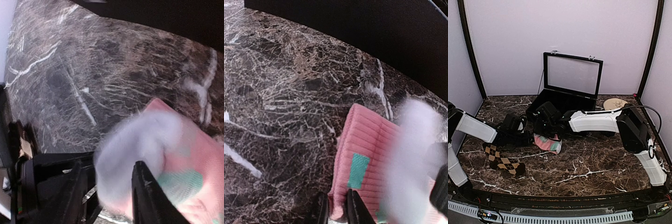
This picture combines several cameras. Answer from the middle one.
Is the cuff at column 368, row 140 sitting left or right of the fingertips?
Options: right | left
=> right
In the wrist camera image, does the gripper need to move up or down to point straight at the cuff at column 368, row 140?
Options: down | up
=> up
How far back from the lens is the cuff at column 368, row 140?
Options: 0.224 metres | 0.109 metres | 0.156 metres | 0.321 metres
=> 0.109 metres
